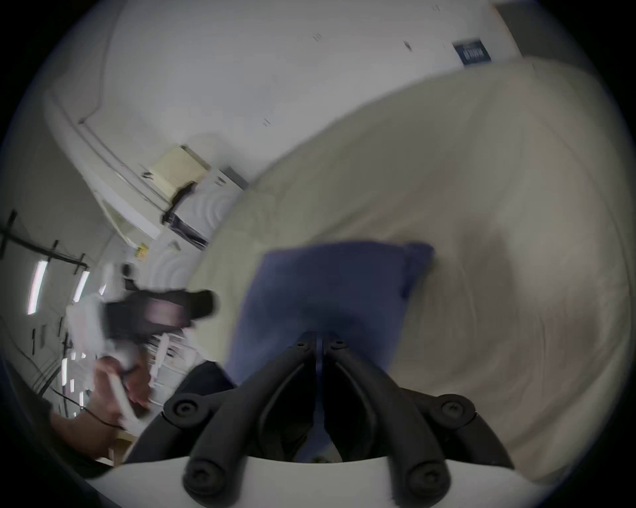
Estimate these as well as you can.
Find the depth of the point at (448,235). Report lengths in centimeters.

About 13.7 cm from the camera.

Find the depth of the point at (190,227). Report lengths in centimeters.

About 113.5 cm from the camera.

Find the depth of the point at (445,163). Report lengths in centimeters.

About 17.0 cm from the camera.

